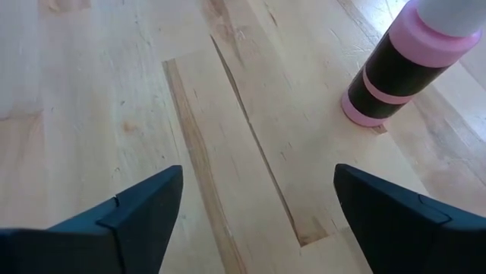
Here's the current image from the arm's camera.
the black label at pixel (395, 70) depth along approach from fingertips ... 1 in
required lateral move for the black label at pixel (395, 70) ... right
Image-frame vertical shift to point the gripper at the black label at pixel (395, 70) ... up
